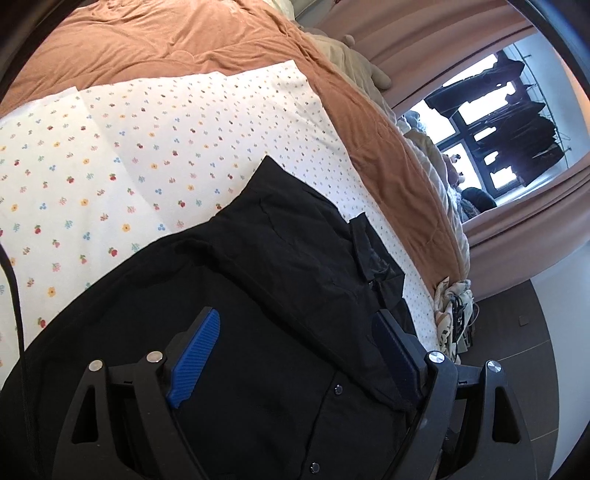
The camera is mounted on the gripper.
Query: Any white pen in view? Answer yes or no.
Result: No.
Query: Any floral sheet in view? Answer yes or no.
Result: Yes.
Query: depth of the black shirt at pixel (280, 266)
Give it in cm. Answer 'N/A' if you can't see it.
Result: 21.8 cm.
